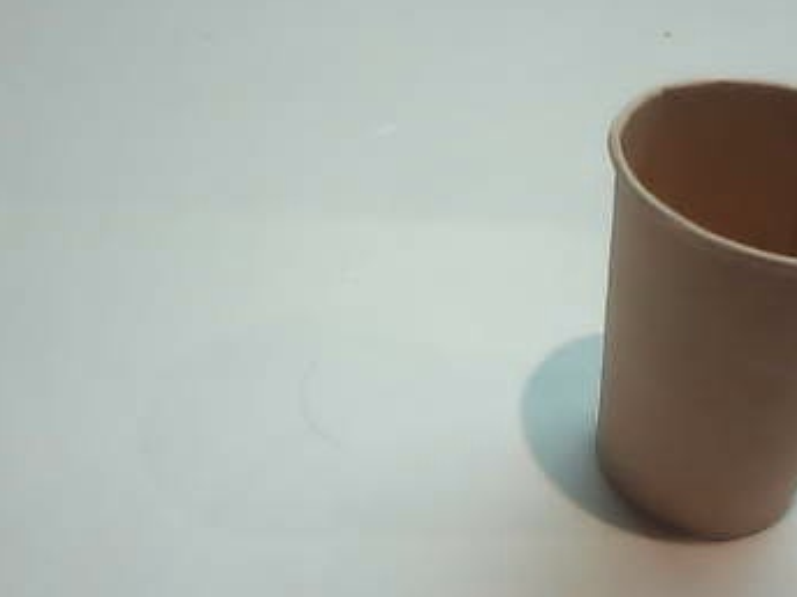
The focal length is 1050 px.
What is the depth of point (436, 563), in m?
0.249
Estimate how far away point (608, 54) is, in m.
0.472
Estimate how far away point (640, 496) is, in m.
0.265
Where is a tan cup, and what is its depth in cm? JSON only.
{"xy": [786, 216], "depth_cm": 26.1}
